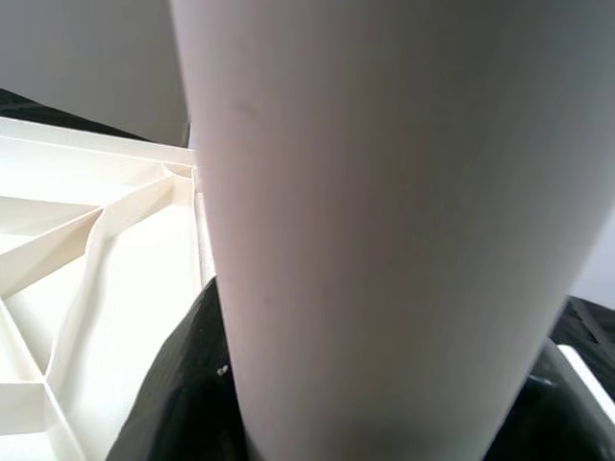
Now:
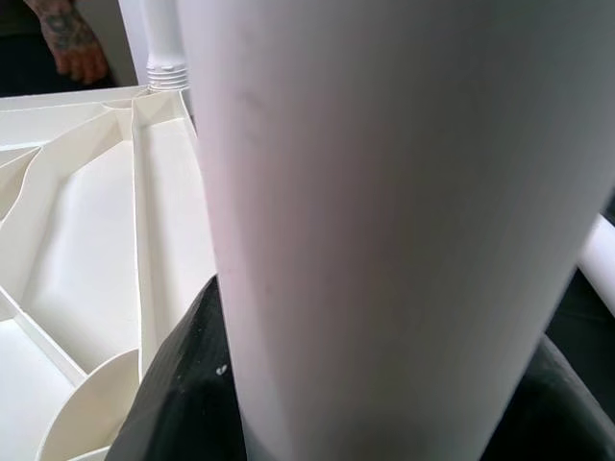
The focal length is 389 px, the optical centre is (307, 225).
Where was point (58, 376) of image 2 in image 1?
out of view
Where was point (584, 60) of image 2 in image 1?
out of view
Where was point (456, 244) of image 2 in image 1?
out of view
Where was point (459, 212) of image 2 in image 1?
out of view
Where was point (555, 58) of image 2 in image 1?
out of view
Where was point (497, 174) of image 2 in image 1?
out of view
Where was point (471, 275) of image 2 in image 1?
out of view
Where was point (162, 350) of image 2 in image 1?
on the gripper
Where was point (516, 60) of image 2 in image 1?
out of view
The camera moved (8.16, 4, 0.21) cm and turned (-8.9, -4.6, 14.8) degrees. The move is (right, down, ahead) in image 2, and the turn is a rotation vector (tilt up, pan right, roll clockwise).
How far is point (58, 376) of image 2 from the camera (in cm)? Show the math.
Match in image 1: out of view, so can't triangulate
Depth by eye ≈ 16.2 cm
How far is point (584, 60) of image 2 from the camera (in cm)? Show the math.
Match in image 1: out of view, so can't triangulate
Depth by eye ≈ 4.2 cm
